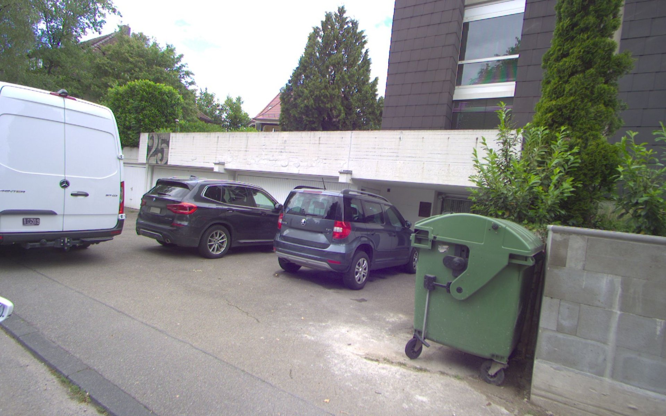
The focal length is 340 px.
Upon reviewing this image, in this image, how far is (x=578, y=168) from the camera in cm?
424

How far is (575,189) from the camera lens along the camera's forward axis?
4.30m

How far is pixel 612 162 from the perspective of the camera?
4041mm

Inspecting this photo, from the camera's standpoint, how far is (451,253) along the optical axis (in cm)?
316

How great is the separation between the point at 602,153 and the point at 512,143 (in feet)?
3.22

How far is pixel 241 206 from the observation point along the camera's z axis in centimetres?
787

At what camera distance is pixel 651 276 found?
8.04ft

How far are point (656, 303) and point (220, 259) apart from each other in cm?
675

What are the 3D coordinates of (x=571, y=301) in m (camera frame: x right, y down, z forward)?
(1.86, 0.64, 2.69)

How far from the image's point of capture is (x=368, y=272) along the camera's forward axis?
20.2 ft

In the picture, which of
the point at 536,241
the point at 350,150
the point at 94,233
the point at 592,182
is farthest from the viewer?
the point at 350,150

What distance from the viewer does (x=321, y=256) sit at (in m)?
5.61

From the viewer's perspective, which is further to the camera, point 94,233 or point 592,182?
point 94,233

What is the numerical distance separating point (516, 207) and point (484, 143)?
1.09 m

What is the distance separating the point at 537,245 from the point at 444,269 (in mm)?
887

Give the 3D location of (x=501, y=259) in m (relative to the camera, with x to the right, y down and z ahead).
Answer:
(1.38, 0.33, 2.84)

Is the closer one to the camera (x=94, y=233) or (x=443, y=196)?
(x=94, y=233)

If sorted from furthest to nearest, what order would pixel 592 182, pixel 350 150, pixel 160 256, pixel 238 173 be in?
pixel 238 173 → pixel 350 150 → pixel 160 256 → pixel 592 182

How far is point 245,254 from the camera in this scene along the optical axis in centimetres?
820

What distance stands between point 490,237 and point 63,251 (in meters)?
7.23

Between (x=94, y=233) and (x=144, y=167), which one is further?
(x=144, y=167)

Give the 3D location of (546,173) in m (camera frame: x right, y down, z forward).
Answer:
(2.75, -0.55, 4.44)

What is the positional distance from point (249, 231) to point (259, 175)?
196 inches
